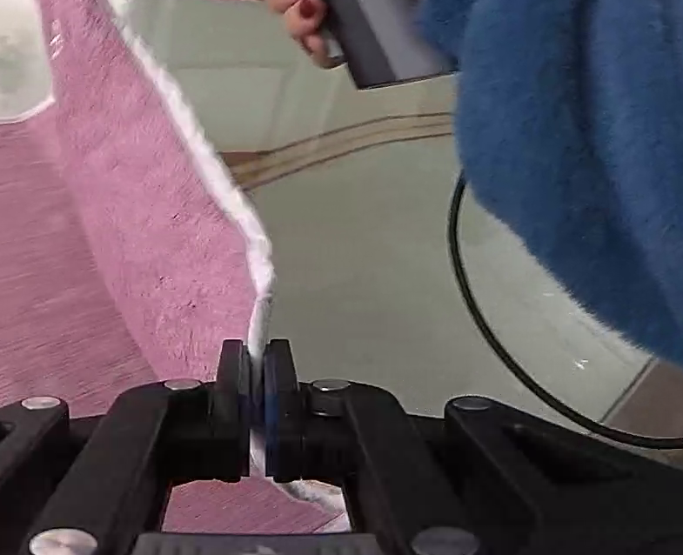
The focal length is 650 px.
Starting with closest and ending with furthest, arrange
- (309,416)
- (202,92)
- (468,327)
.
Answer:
(309,416), (468,327), (202,92)

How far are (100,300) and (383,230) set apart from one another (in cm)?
20.6

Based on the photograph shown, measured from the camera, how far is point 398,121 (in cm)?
59.9

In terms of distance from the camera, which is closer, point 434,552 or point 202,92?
point 434,552

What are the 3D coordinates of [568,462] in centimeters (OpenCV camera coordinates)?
(3.2, 2.6, 8.6)

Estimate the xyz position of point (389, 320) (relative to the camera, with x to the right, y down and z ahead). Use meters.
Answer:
(0.026, 0.023, 0.353)

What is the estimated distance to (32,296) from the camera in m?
0.258

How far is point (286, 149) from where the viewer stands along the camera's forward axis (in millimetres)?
470

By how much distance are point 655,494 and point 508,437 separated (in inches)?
1.01

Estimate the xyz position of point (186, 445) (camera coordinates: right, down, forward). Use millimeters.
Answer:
(-24, 27, 100)

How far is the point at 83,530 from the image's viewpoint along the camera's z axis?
0.062 meters

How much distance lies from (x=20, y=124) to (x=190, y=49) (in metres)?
0.254

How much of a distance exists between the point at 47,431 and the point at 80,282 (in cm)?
20.8

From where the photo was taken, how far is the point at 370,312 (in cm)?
35.1

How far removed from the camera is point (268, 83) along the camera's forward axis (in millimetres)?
562

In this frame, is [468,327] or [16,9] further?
[16,9]

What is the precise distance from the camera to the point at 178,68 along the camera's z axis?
1.712 ft

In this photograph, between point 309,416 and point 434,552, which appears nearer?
point 434,552

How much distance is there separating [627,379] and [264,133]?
31.2cm

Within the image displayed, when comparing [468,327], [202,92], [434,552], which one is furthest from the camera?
[202,92]

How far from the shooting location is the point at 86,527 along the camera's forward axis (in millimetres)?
63

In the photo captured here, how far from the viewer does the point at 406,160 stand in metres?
0.533

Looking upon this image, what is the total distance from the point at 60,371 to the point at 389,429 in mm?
179
